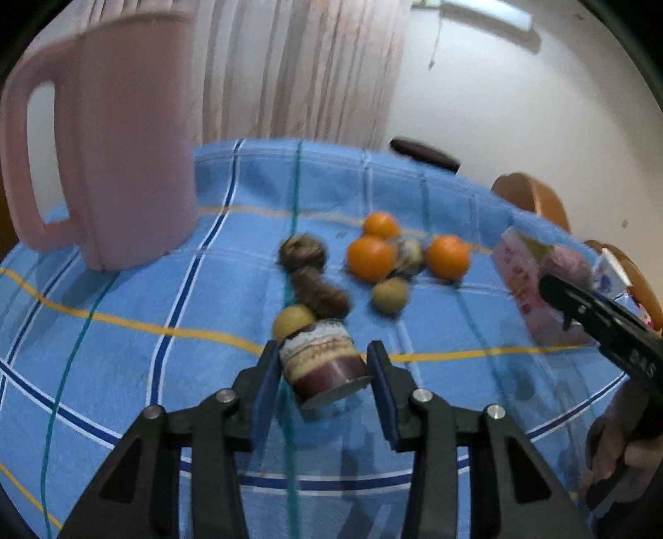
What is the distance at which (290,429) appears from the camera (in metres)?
0.112

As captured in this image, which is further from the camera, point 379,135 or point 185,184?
point 379,135

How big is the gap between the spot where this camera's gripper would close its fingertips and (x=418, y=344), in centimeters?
7.7

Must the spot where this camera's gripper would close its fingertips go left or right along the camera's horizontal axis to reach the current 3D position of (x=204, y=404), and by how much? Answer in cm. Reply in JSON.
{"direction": "left", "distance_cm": 3.7}

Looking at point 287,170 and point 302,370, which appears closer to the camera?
point 302,370

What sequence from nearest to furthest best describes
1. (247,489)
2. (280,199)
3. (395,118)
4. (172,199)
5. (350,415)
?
(247,489), (350,415), (172,199), (280,199), (395,118)

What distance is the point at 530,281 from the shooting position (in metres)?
0.210

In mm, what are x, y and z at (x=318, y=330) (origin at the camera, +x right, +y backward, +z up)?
(-2, -101, -19)

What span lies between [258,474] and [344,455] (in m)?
0.044

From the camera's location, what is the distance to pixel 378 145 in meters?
2.135

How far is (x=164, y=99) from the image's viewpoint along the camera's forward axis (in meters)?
0.119

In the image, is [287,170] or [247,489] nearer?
[247,489]

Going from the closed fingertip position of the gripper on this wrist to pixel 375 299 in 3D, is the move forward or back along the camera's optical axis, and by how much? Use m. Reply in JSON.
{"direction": "forward", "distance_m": 0.049}

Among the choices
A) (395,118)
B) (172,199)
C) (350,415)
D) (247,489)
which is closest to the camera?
(247,489)

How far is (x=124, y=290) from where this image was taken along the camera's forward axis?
0.508 feet

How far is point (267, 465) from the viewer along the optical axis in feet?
0.314

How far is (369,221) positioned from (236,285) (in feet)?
0.447

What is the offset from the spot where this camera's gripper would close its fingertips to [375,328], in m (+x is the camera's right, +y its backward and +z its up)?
(0.036, -0.042, 0.004)

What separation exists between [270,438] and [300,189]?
0.784 feet

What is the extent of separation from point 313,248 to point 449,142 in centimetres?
250.7

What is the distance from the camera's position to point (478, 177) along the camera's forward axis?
199.3 centimetres

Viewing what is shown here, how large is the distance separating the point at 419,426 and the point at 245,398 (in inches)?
2.20

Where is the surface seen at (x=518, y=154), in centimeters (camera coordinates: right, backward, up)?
(183.1, -162.4, 121.4)

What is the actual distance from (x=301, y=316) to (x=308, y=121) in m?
1.351

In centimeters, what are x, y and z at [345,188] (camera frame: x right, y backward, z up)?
(2.4, -27.2, 10.7)

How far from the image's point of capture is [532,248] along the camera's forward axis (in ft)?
0.918

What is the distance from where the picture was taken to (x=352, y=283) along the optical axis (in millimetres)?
203
